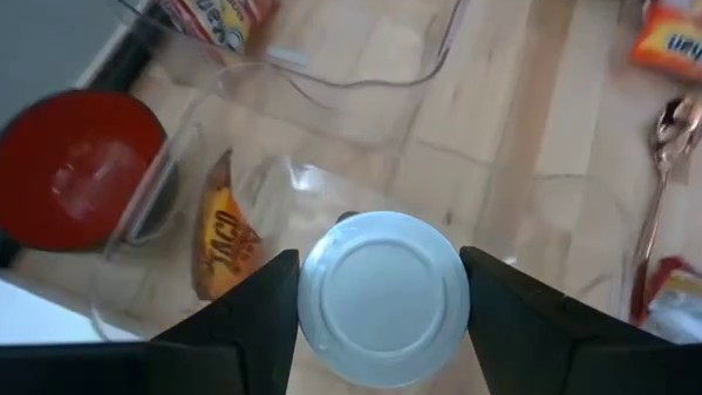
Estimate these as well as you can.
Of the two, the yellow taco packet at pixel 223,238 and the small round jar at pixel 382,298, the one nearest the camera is the small round jar.
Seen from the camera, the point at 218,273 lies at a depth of 8.1 inches.
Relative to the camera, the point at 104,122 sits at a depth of 10.6 inches.
